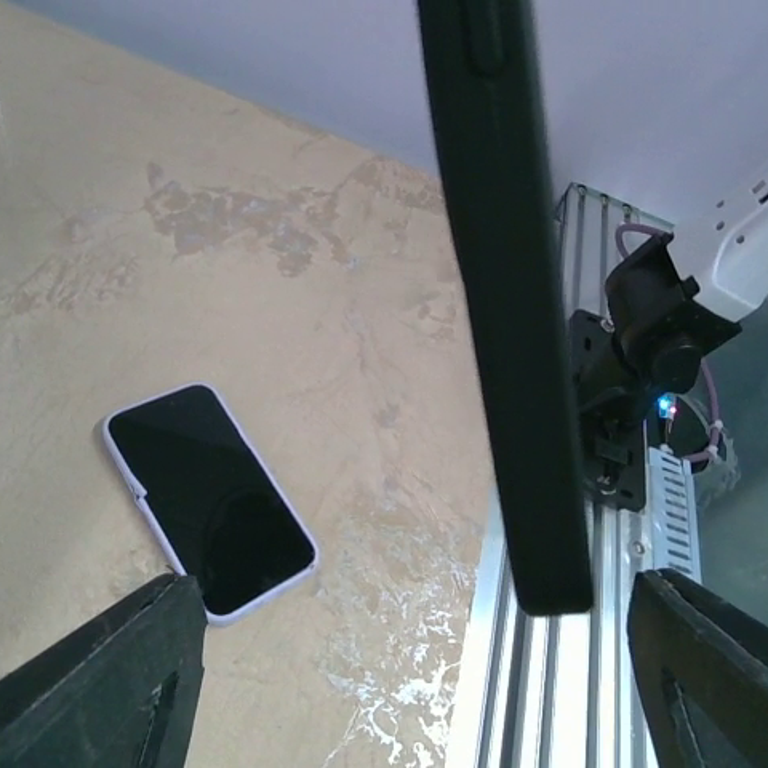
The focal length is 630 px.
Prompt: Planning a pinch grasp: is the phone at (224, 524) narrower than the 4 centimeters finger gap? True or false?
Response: False

